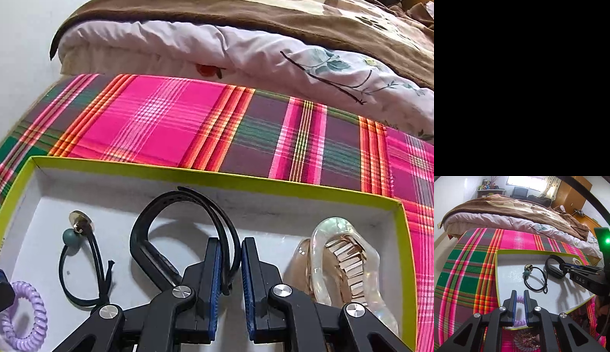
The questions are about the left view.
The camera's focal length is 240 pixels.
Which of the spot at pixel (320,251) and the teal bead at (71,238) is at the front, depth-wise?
Going with the spot at pixel (320,251).
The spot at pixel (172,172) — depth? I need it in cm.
That's 13.8 centimeters.
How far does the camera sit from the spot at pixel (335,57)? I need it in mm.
Depth: 394 millimeters.
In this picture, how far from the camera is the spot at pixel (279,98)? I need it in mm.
Roughly 224 millimeters from the viewpoint.
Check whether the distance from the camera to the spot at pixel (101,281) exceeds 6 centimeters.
yes
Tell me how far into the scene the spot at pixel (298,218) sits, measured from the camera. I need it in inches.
The depth is 5.8 inches.
